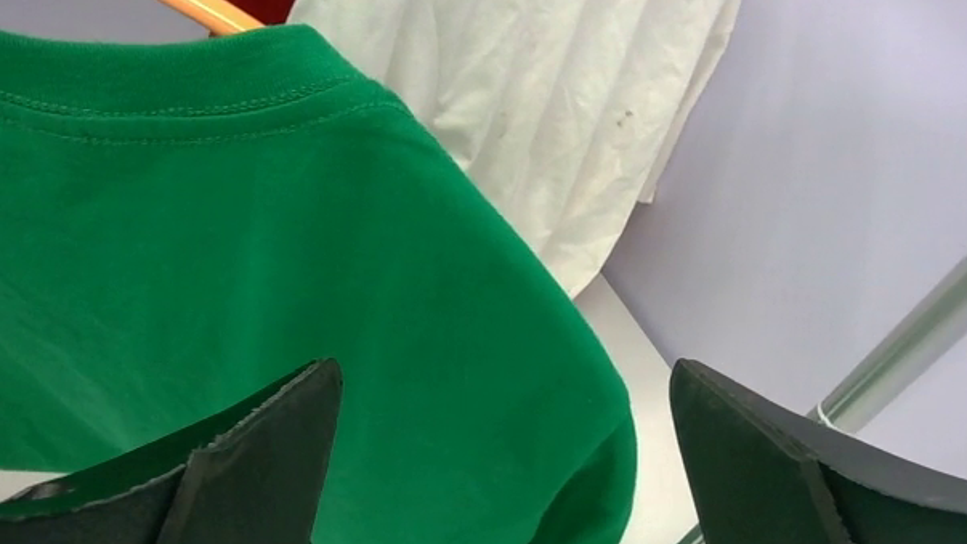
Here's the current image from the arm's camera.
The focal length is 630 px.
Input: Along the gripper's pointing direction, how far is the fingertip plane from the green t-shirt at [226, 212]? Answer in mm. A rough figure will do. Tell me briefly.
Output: About 49 millimeters, forward only.
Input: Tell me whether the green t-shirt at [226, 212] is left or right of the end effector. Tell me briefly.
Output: Left!
